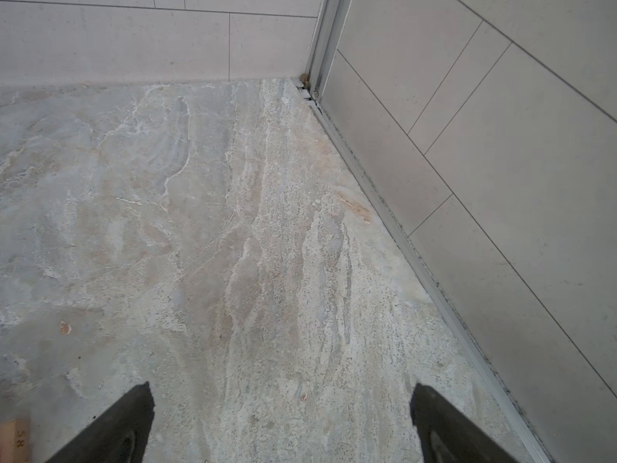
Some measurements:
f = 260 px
Measured from the camera, the spot at pixel (380, 260) is 31.5 centimeters away.
In camera coordinates, the spot at pixel (480, 71) has a depth of 29.7 centimeters.
The camera sees the spot at pixel (436, 422) at a depth of 7.8 centimeters.
